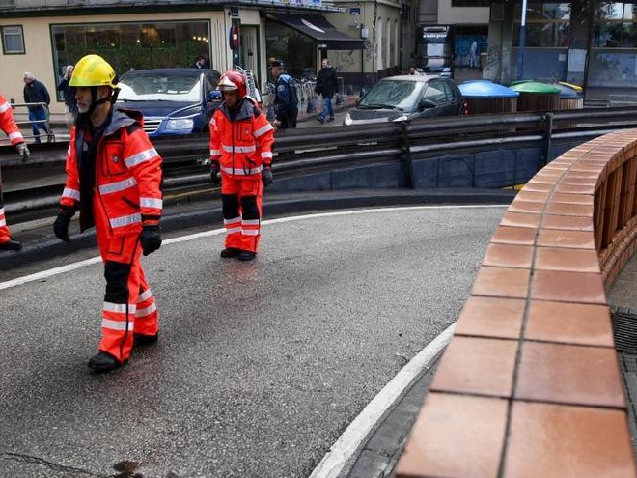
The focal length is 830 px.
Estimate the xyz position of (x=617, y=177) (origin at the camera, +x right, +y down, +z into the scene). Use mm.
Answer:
(2203, -456, 6234)

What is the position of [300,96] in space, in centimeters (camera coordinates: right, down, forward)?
(-65, -518, 3009)

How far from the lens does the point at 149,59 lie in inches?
1169

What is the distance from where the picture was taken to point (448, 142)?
13281 millimetres

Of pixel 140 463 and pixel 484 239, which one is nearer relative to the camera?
pixel 140 463

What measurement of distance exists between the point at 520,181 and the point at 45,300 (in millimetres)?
9813

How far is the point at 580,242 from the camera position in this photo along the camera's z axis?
355 centimetres

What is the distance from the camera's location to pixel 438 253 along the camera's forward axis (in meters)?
8.36

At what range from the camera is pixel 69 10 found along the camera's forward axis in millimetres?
29331

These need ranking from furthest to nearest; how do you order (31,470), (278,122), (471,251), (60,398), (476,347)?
(278,122)
(471,251)
(60,398)
(31,470)
(476,347)

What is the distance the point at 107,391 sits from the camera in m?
4.72

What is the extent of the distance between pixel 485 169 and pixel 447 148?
3.51 feet

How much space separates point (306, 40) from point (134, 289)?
32.6m

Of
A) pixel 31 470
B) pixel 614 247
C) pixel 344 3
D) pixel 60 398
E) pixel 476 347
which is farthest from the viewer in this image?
pixel 344 3

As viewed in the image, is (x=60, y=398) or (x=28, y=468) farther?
(x=60, y=398)

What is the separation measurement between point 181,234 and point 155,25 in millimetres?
22365

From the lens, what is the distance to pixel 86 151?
5.08 meters

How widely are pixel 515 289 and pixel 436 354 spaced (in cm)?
253

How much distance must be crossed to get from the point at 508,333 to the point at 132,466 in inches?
84.4

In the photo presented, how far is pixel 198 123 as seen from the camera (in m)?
14.1

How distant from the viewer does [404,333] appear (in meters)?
5.84

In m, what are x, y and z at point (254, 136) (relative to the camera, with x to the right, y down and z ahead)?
(-0.60, -0.96, 7.79)

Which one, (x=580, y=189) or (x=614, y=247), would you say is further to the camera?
(x=614, y=247)
